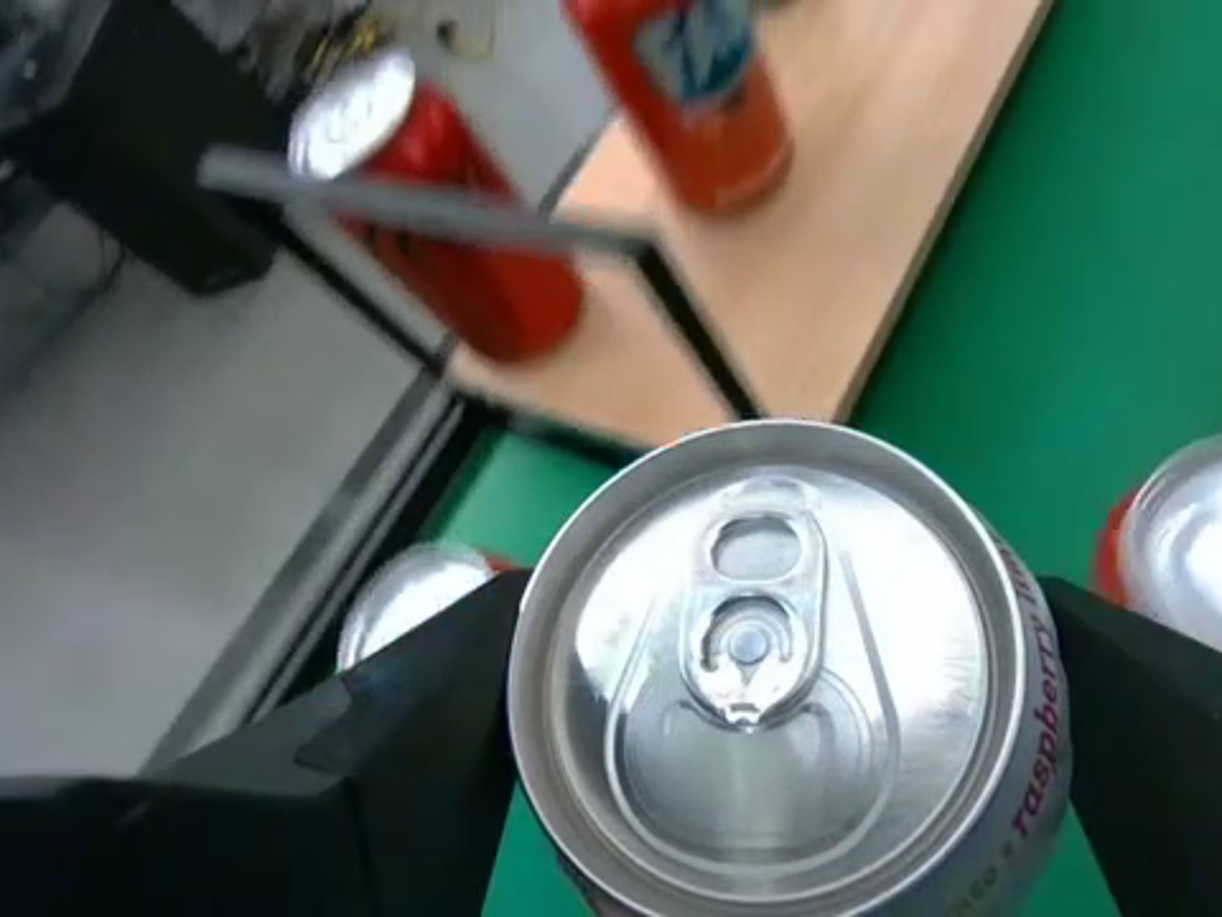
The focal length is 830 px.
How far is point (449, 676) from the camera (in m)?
0.075
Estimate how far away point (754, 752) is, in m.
0.080
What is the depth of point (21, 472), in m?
2.104
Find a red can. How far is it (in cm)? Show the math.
Location: (675, 52)
Edge pixels: (630, 117), (758, 48)
Apparent span = sqrt((758 - 630)**2 + (117 - 48)**2) = 145 px
True span ~ 5.6 cm
Depth = focal length * true span / apparent span = 830 * 5.6 / 145 = 32.1 cm
